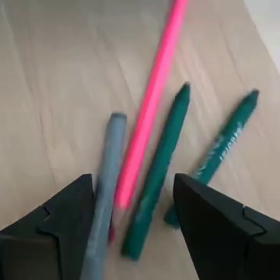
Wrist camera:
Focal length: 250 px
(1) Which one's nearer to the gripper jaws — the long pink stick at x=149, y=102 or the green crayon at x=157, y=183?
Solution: green crayon
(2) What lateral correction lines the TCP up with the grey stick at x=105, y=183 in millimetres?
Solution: left: 12
